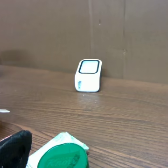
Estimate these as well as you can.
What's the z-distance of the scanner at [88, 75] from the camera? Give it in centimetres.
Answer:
53.4 centimetres
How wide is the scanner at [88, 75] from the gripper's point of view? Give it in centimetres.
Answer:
9.3 centimetres
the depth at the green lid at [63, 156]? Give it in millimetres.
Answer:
209 millimetres
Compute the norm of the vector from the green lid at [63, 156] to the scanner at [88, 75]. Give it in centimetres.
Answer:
35.0 centimetres
